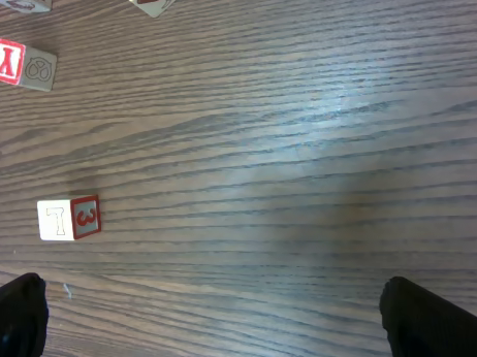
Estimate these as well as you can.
[INFO] approach-axis distance from the gripper tips to the cube located at x=70, y=217: 127 mm
[INFO] end effector lateral offset to the cube located at x=70, y=217: 107 mm to the left
